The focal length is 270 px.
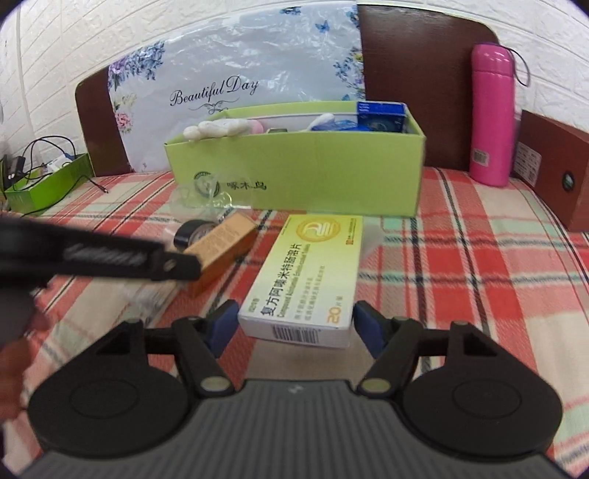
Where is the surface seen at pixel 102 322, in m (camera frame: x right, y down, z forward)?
(-0.170, 0.074, 0.189)

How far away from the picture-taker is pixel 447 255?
0.219 meters

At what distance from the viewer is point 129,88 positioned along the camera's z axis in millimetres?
402

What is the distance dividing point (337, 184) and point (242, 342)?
0.170 m

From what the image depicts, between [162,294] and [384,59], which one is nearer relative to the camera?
[162,294]

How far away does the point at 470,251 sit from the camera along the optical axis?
0.712 feet

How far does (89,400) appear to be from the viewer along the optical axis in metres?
0.039

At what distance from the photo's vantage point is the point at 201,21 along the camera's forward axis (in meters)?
0.332

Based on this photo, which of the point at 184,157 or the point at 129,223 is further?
the point at 129,223

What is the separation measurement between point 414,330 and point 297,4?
17.19 inches

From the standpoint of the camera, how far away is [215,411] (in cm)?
4.7

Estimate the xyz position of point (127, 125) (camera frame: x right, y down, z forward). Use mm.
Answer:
(-344, -231, 451)

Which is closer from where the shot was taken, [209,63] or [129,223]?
[129,223]

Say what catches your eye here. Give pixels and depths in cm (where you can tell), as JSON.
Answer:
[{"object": "green open box", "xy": [331, 173], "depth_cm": 25.6}, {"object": "black tape roll", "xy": [191, 232], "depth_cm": 22.2}, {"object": "brown wooden box", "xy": [552, 170]}, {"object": "pink flask", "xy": [493, 114], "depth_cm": 25.7}, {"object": "gold-brown carton", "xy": [225, 247], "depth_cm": 21.6}, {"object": "yellow medicine box", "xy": [309, 280]}]

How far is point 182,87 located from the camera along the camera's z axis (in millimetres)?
390

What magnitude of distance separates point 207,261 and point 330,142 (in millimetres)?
147

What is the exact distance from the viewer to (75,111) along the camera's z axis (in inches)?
18.78

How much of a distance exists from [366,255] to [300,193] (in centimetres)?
9.5
